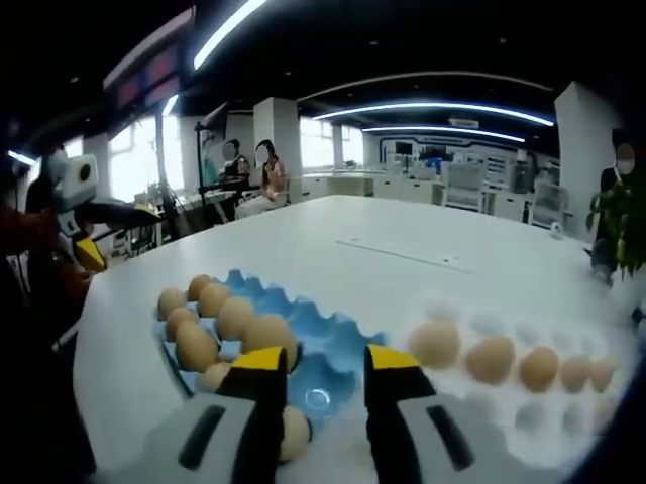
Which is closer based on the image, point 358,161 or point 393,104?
point 393,104

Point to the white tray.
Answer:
(490, 415)

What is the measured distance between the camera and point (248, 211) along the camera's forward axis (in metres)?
2.042

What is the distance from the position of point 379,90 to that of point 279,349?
4.839m

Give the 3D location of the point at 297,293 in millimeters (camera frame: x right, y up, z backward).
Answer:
(-39, -62, -284)

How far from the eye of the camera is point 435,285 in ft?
0.914

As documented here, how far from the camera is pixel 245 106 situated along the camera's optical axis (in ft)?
12.672

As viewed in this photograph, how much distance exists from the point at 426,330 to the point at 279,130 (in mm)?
4494

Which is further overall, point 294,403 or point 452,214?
point 452,214

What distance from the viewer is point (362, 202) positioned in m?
0.914

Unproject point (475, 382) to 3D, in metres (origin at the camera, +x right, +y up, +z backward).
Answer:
(0.108, -0.097, -0.100)

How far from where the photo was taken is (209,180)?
1570 millimetres

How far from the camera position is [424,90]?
9.977ft

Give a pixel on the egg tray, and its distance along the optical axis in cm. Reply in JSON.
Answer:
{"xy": [315, 328], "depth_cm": 19.5}

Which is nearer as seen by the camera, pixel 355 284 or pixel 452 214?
pixel 355 284

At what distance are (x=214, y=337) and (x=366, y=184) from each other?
3.673 metres

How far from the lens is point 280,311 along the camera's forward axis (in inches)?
8.70

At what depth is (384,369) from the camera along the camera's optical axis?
0.265ft

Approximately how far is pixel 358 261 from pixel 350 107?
545.3 cm
